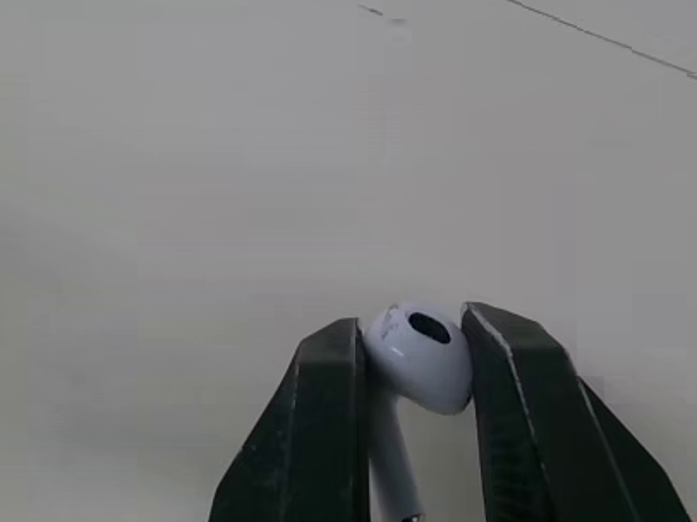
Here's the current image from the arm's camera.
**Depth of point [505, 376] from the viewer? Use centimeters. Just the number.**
7.5

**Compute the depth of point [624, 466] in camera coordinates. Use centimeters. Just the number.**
6.3

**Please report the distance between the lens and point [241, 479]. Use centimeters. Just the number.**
6.6

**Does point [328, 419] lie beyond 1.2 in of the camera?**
Yes

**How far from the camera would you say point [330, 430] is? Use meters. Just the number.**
0.068

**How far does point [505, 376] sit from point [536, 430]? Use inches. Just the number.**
0.4

